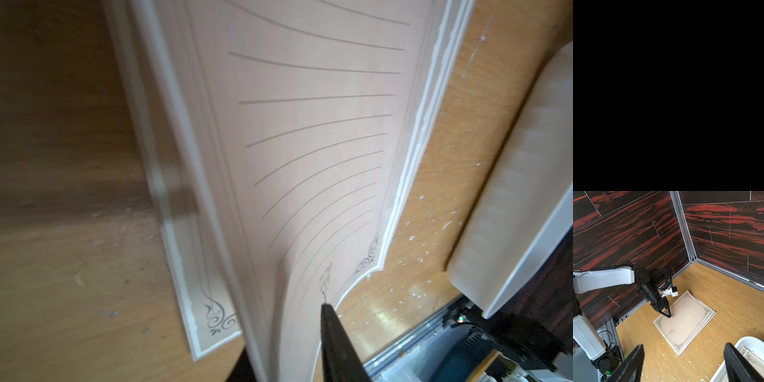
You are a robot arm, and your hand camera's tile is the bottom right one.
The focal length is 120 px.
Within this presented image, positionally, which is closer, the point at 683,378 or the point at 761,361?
the point at 761,361

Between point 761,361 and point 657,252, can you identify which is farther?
point 657,252

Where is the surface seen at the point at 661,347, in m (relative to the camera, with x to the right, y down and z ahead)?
(-0.028, 0.271, 0.570)

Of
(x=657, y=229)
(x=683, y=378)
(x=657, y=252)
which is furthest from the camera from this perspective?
(x=657, y=252)

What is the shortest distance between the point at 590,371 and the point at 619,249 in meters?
0.605

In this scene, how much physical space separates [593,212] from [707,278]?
673mm

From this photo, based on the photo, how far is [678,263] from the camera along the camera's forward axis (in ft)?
3.090

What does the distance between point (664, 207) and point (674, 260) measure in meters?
0.335

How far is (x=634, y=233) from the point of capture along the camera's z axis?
689 mm

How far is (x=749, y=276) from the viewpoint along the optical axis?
1.933 feet

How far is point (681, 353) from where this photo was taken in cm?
51.4

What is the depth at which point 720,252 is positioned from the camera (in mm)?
667

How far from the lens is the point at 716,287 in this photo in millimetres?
661

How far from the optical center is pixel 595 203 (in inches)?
21.92

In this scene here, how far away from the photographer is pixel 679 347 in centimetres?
53.2

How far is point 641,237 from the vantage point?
718 mm

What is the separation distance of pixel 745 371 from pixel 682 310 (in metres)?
0.600

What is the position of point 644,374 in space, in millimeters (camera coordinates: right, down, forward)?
(-101, 353, 525)

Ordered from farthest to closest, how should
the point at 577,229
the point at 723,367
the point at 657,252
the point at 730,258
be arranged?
the point at 657,252 > the point at 730,258 > the point at 577,229 > the point at 723,367

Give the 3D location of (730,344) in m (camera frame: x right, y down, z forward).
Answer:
(0.048, 0.042, 0.086)

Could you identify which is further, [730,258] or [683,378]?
[730,258]

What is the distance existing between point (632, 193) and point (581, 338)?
0.637m

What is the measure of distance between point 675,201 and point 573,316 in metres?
0.736
